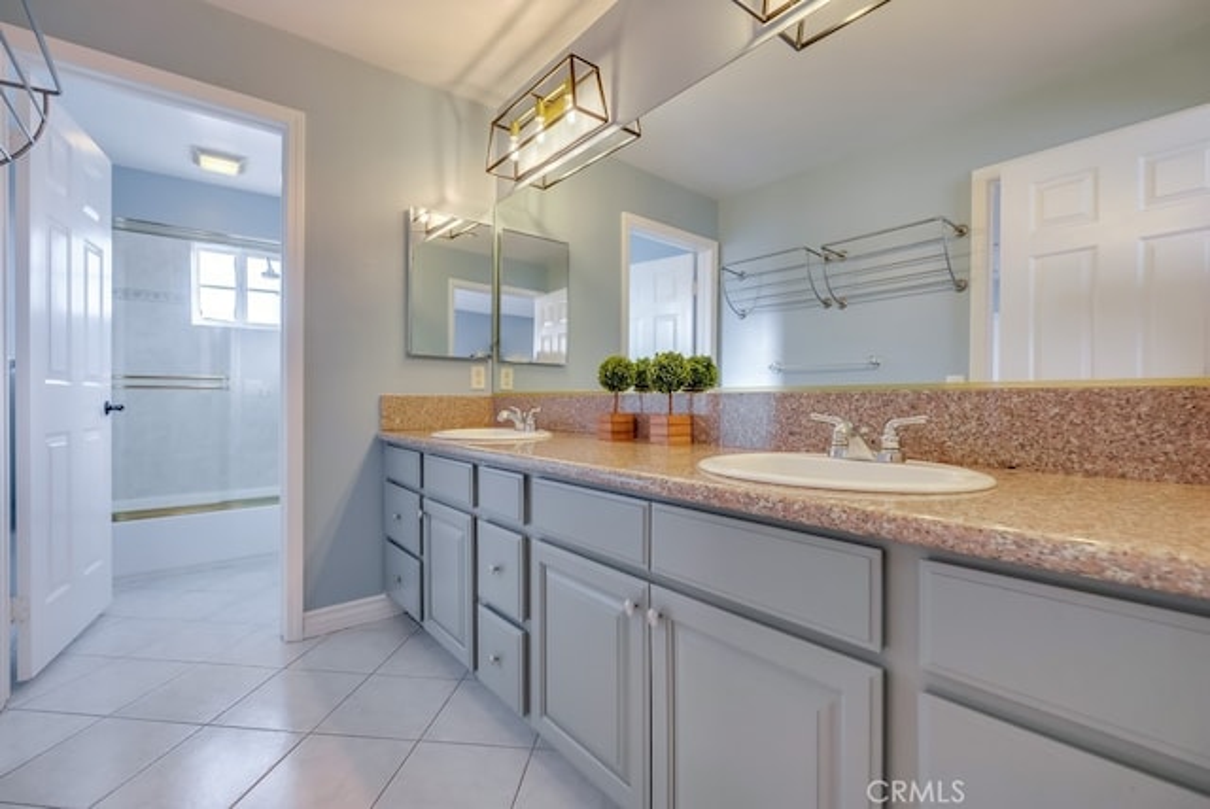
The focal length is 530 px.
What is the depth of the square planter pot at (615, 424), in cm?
175.4
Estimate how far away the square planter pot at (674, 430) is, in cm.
157.2
